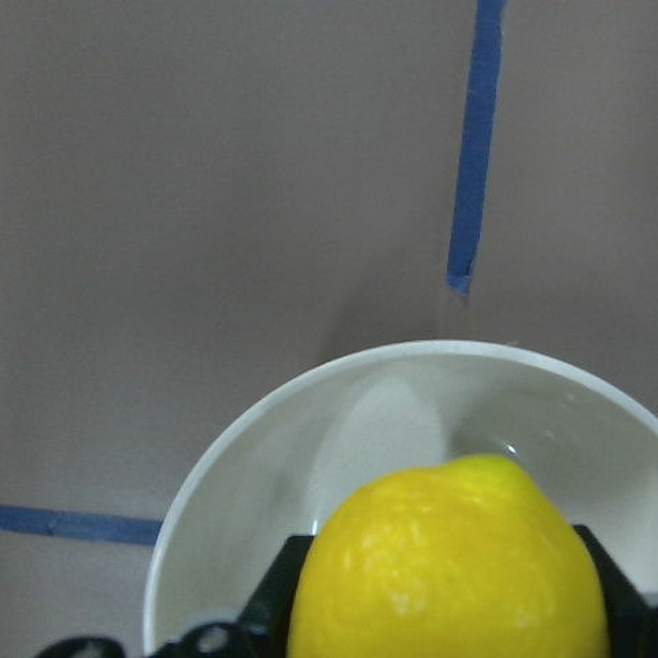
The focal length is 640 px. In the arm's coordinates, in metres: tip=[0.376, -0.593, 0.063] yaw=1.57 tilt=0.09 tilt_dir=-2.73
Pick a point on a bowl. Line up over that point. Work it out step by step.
Bowl: at (376, 411)
Where the gripper would land: (433, 558)
Error right in the image ≈ -0.017 m
Error up in the image ≈ 0.030 m
Image right, in the arm's axes = (cos(yaw), sin(yaw)) = (cos(1.57), sin(1.57)) = (0.001, 1.000)
Image up, in the arm's axes = (-sin(yaw), cos(yaw)) = (-1.000, 0.001)
Move = error right × image right + error up × image up = -0.017 × (0.001, 1.000) + 0.030 × (-1.000, 0.001) = (-0.030, -0.017) m
New position = tip + move = (0.376, -0.593) + (-0.030, -0.017) = (0.346, -0.610) m
Length of the move = √((-0.030)² + (-0.017)²) = 0.034 m
Lined up to begin with (within 0.02 m)? 0.034 ≥ 0.02, so no
